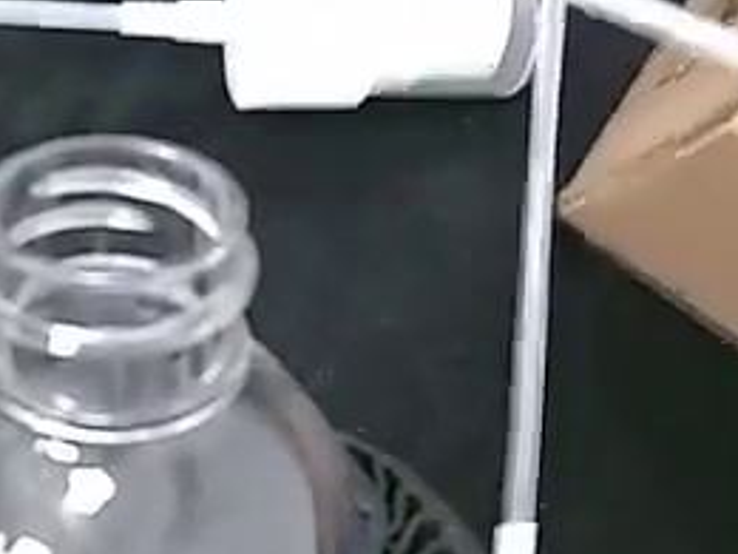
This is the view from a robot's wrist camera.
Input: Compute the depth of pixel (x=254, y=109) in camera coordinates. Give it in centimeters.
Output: 19.3 centimeters
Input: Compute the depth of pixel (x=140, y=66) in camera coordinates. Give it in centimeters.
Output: 19.0 centimeters
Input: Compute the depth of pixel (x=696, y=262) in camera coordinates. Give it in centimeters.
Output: 19.4 centimeters
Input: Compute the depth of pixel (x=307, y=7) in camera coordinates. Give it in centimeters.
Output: 18.0 centimeters
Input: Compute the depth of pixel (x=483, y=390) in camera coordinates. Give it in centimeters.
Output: 19.3 centimeters
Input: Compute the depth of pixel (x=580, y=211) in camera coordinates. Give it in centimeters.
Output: 20.0 centimeters
